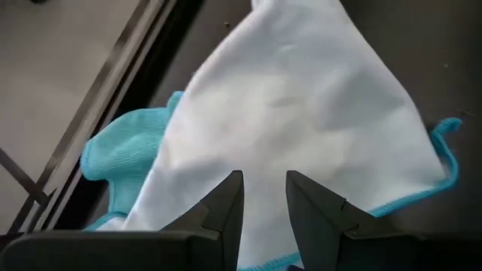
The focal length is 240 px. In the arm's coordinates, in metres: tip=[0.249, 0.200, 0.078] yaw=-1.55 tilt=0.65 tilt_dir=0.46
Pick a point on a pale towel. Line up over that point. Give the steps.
Pale towel: pixel (301, 113)
Spot straight below the gripper: (277, 184)
Offset right in the image ~ 0.015 m
Offset up in the image ~ 0.041 m
Image right, in the arm's axes = (cos(yaw), sin(yaw)) = (cos(-1.55), sin(-1.55)) = (0.021, -1.000)
Image up, in the arm's axes = (-sin(yaw), cos(yaw)) = (1.000, 0.021)
Move = offset right * image right + offset up * image up = 0.015 * (0.021, -1.000) + 0.041 * (1.000, 0.021) = (0.041, -0.014) m
New position = tip + move = (0.249, 0.200) + (0.041, -0.014) = (0.290, 0.186) m
Length of the move = sqrt(0.041**2 + (-0.014)**2) = 0.043 m
Already lined up (within 0.02 m)? 0.043 >= 0.02, so no
